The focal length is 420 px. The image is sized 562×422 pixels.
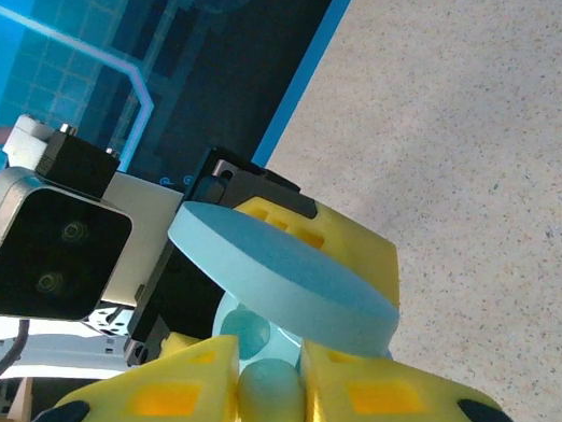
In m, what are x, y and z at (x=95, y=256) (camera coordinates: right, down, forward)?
(-0.063, 0.015, 0.140)

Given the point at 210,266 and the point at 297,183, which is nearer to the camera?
the point at 210,266

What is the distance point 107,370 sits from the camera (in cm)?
44.4

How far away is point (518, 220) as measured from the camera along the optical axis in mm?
363

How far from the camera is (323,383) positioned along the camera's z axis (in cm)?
6.9

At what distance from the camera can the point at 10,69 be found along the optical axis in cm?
58.5

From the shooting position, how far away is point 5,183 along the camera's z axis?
0.413 feet

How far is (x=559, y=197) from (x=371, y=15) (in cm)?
39.7

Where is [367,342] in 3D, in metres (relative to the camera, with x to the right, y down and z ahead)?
(0.016, 0.024, 0.078)

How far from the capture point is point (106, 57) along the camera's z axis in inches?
24.84

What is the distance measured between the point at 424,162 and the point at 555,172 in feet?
0.43

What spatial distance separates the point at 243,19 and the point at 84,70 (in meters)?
0.27

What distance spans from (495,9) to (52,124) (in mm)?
621

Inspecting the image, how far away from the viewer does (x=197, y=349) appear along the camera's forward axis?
82 mm

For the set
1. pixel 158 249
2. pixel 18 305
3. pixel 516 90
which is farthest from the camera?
pixel 516 90

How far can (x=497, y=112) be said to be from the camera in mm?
407

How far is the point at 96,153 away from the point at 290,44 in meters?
0.67

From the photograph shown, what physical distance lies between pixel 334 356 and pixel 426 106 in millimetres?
455

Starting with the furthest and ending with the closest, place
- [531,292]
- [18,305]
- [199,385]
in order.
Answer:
[531,292]
[18,305]
[199,385]

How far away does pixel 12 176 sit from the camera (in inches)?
5.06

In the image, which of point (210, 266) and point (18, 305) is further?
point (18, 305)

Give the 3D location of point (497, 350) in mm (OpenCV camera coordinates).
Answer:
(175, 113, 348)

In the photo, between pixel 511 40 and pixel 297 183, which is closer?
pixel 511 40
